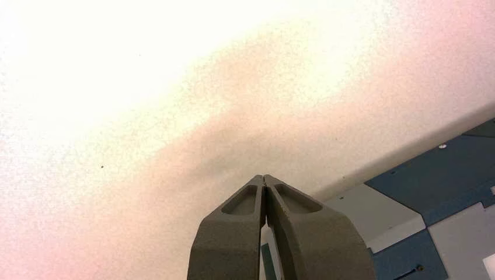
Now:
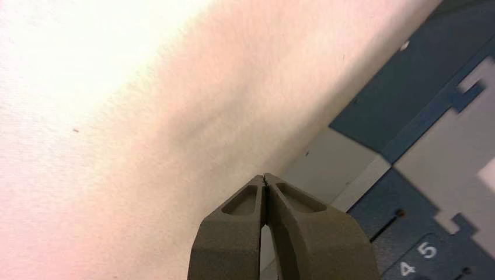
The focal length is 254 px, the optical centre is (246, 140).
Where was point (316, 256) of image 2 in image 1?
on the gripper
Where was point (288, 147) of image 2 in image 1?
hidden
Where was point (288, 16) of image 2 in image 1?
[291, 108]
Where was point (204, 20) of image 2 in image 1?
[225, 102]
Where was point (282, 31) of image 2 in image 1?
[286, 118]
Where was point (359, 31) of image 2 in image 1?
[345, 126]
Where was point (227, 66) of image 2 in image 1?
[239, 139]
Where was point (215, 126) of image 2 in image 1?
[221, 185]
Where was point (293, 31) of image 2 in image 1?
[294, 120]
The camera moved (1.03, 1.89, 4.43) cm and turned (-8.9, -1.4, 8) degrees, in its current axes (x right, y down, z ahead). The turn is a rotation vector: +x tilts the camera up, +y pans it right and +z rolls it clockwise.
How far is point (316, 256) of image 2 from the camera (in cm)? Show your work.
Match in image 1: it moves with the camera, so can't triangulate
Depth by eye ≈ 6.9 cm
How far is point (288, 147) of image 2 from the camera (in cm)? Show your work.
Match in image 1: hidden, so can't triangulate
Depth by eye ≈ 20.8 cm
